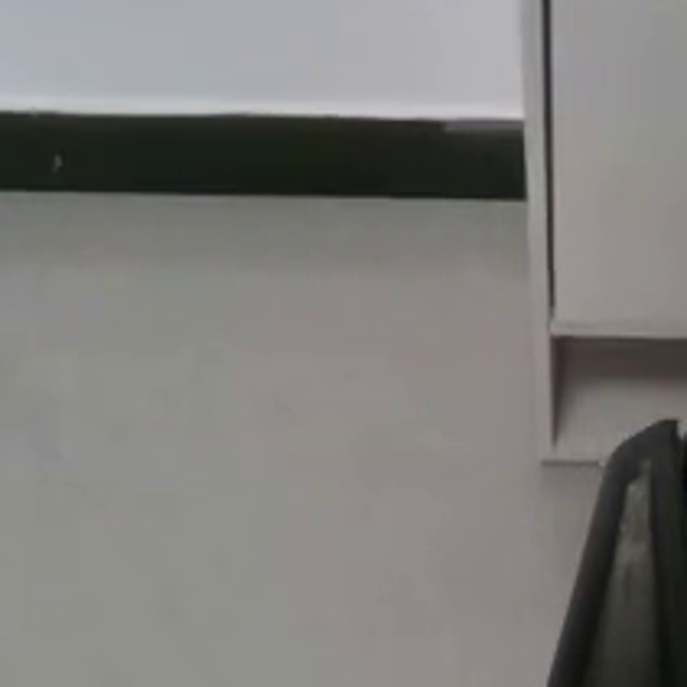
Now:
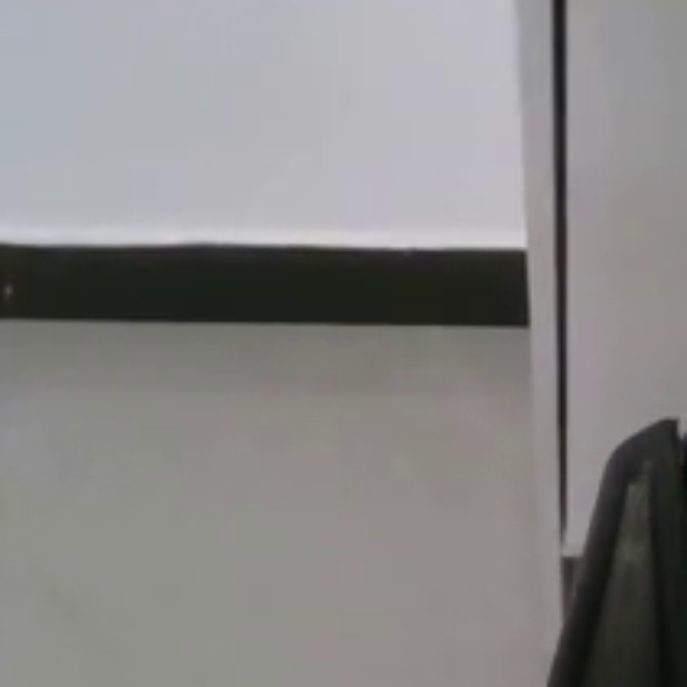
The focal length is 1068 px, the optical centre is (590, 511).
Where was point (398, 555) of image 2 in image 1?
[409, 379]
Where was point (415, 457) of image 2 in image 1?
[422, 301]
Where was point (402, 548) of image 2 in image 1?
[412, 374]
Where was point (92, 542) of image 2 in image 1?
[138, 369]
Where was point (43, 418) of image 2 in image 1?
[91, 270]
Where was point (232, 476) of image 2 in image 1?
[260, 317]
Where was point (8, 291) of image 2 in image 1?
[57, 161]
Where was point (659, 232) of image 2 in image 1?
out of view
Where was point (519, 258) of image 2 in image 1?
[513, 126]
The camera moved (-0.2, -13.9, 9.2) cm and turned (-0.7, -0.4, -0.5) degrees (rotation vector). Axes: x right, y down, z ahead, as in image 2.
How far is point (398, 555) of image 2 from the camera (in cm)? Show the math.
Same point in image 1: (409, 379)
Lens distortion: small
With the camera's turn undone = (409, 379) rotated by (0.7, 0.4, 0.5) degrees = (418, 364)
Disparity in y = 364 - 555 = -191 px
Pixels from centre = 364 - 511 = -147 px
Depth = (focal length * move down - pixels from centre * move ahead) / disparity = (1068 * (-13.9) - (-147) * 9.2) / (-191) = (-14845.2 - (-1352.4)) / (-191) = -13492.8 / (-191) = 70.6 cm
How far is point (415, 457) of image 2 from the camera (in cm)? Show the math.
Same point in image 1: (422, 301)
Lens distortion: small
With the camera's turn undone = (422, 301) rotated by (0.7, 0.4, 0.5) degrees = (431, 286)
Disparity in y = 286 - 457 = -171 px
Pixels from centre = 286 - 511 = -225 px
Depth = (focal length * move down - pixels from centre * move ahead) / disparity = (1068 * (-13.9) - (-225) * 9.2) / (-171) = (-14845.2 - (-2070)) / (-171) = -12775.2 / (-171) = 74.7 cm
